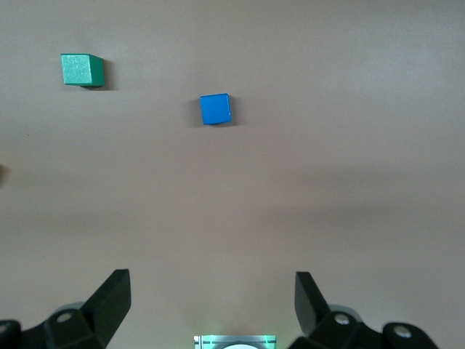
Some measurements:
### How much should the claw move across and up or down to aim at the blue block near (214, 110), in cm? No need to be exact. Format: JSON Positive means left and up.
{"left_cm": 2, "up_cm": 14}

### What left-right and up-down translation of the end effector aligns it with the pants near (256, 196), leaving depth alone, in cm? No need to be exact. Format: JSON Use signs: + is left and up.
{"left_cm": null, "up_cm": null}

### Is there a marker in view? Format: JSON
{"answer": false}

